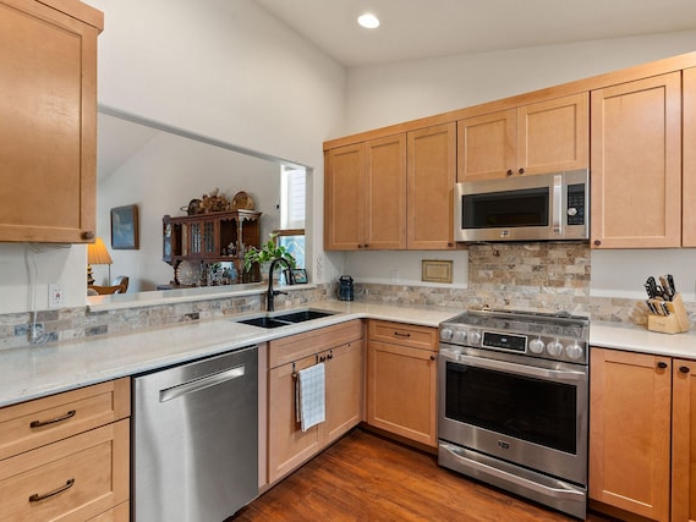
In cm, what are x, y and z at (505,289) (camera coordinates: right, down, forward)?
(118, 21, 275)

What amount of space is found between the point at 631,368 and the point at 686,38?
2.02 meters

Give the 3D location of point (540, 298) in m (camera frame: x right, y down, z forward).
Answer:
(1.36, 0.27, 2.61)

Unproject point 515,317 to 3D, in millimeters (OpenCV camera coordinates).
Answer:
(1158, 389, 2540)

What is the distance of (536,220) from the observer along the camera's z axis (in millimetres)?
2297

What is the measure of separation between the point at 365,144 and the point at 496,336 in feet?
6.05

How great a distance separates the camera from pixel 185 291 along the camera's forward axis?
2295 millimetres

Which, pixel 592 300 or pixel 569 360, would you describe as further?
pixel 592 300

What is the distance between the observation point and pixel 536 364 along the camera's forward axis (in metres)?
2.04

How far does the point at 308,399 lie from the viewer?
86.6 inches

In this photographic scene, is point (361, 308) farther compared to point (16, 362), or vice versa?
point (361, 308)

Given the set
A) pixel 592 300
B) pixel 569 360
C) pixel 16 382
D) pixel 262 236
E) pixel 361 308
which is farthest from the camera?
pixel 262 236

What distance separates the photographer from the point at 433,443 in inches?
95.5

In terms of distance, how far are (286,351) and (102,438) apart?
0.96 m

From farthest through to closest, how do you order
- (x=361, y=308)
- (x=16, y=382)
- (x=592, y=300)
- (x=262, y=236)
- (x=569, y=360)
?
(x=262, y=236) → (x=361, y=308) → (x=592, y=300) → (x=569, y=360) → (x=16, y=382)

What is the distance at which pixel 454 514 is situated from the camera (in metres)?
1.95

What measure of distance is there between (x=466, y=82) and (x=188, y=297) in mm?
2675

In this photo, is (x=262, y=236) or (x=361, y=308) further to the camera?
(x=262, y=236)

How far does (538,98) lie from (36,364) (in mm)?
2941

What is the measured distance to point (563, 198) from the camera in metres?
2.21

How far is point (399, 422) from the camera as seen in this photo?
258 centimetres

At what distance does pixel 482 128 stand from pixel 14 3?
247cm

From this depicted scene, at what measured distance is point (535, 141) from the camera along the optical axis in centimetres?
233
